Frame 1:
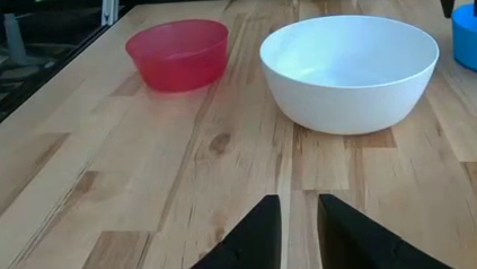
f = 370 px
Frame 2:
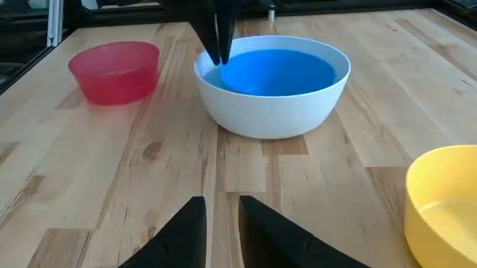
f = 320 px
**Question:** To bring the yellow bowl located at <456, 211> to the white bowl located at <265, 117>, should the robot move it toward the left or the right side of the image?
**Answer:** left

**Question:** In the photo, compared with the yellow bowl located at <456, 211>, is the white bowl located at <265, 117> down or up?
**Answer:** up

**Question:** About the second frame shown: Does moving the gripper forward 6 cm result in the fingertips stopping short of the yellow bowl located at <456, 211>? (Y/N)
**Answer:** Y

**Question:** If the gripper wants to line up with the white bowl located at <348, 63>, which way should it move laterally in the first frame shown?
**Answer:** right

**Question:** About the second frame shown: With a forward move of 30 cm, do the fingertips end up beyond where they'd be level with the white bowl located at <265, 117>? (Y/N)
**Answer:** Y

